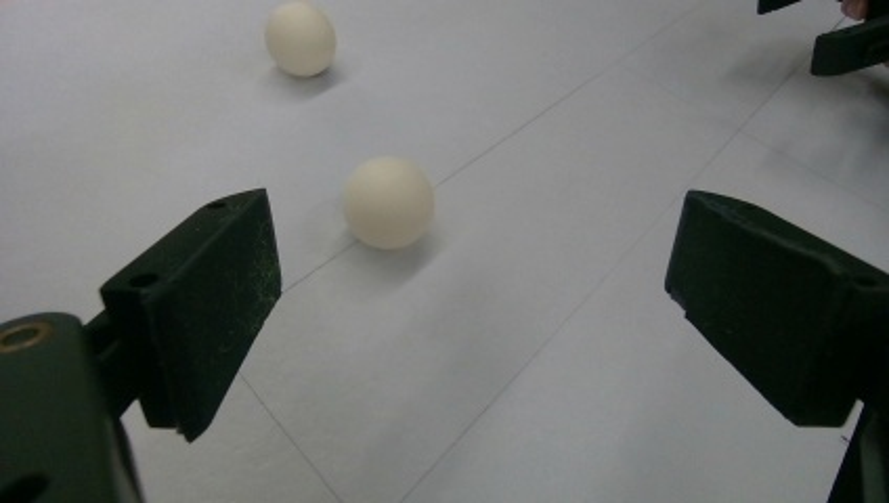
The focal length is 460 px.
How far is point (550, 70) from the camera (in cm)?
30.7
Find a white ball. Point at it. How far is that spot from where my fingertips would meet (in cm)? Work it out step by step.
Where the fingertips would meet: pixel (464, 231), depth ≈ 10.8 cm
White ball: pixel (300, 36), depth ≈ 25.0 cm
Ahead = object depth - fingertip depth = 25.0 - 10.8 = 14.2 cm
Right of the fingertips ≈ -8.4 cm
Down from the fingertips ≈ -11.4 cm
Total distance = √(ahead² + right² + down²) = √(14.2² + (-8.4)² + (-11.4)²) = 20.1 cm
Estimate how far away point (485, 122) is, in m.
0.267
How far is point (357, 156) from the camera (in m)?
0.241
